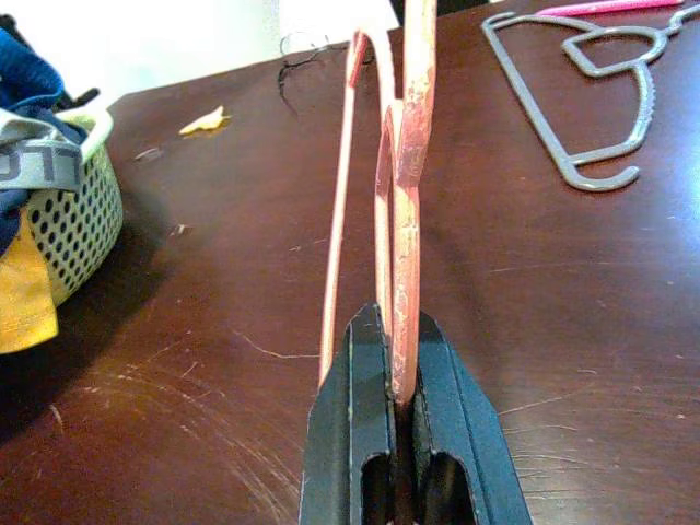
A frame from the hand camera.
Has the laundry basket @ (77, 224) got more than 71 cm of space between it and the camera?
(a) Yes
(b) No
(b) No
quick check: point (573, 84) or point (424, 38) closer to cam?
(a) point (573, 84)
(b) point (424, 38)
(b) point (424, 38)
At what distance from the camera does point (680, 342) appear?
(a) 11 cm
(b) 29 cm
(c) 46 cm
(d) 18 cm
(d) 18 cm
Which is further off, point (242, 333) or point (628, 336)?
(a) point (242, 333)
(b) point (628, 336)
(a) point (242, 333)
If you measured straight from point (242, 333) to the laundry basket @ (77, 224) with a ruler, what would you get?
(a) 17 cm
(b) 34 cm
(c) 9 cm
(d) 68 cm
(a) 17 cm
